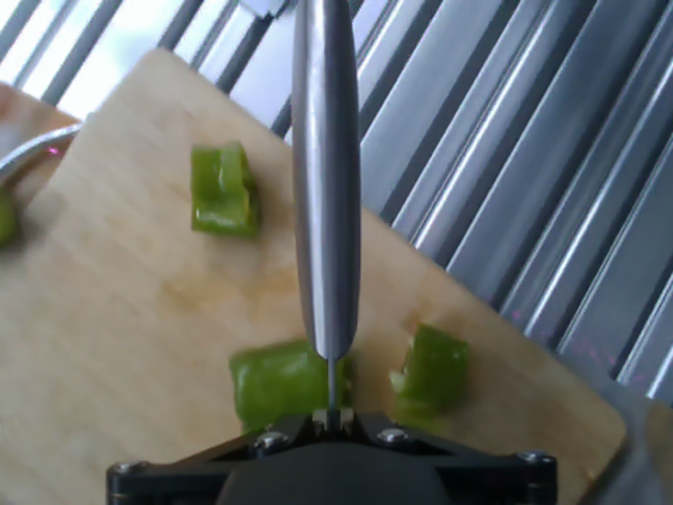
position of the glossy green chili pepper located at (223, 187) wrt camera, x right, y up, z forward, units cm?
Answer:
[-6.2, 3.0, 32.1]
